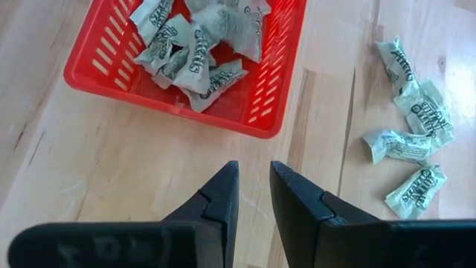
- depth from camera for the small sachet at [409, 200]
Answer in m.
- approx. 0.19 meters
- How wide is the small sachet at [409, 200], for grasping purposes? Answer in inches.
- approx. 1 inch
